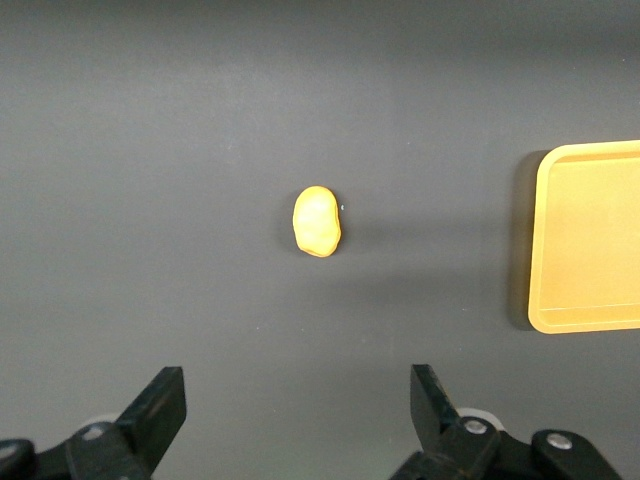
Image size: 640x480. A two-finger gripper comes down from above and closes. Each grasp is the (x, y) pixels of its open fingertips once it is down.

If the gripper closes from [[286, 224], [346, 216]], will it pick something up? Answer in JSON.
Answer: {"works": true}

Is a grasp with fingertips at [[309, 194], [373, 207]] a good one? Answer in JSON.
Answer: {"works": false, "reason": "finger_hits_object"}

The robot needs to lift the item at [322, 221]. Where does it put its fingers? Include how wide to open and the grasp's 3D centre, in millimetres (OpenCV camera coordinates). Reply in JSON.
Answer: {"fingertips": [[287, 225], [346, 216]], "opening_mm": 80, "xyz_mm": [-9, -32, 522]}

